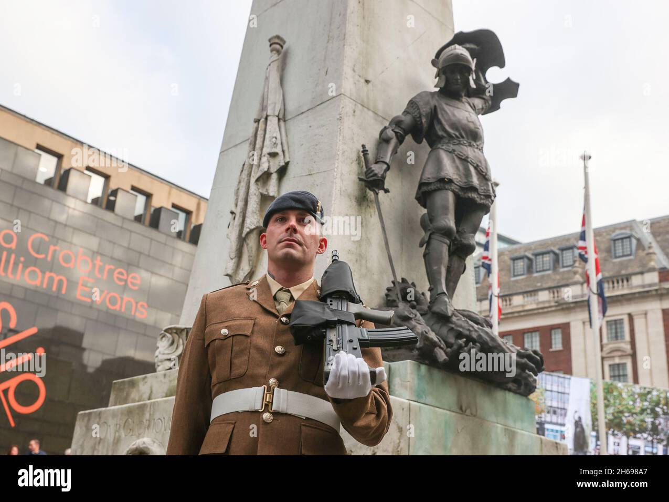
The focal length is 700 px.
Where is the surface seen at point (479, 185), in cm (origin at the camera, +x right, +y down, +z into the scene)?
(140, -63, 672)

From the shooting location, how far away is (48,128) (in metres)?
32.3

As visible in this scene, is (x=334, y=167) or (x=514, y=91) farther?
(x=514, y=91)

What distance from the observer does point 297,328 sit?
2.71 meters

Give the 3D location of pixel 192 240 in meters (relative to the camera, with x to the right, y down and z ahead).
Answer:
(-7.29, -0.55, 35.92)

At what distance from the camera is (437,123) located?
6889mm

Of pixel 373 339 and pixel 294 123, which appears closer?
pixel 373 339

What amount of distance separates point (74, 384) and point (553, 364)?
30.4 metres

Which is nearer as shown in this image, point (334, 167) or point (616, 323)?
point (334, 167)

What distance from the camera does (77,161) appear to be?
1264 inches

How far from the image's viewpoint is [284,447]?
2720 millimetres

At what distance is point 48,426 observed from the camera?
27.9 metres

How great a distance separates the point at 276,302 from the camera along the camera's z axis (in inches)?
123

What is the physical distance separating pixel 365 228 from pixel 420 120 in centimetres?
121

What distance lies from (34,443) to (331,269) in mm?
13816

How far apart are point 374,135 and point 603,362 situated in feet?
135

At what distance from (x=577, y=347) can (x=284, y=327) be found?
45221 millimetres

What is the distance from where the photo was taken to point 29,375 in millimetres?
28109

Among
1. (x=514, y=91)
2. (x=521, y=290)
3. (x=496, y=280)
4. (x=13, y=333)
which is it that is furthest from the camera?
(x=521, y=290)

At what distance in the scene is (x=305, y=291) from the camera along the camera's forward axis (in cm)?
307

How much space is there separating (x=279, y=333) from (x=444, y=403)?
304cm

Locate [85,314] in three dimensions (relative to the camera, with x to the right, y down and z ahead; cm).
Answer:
(-1112, 284, 3111)
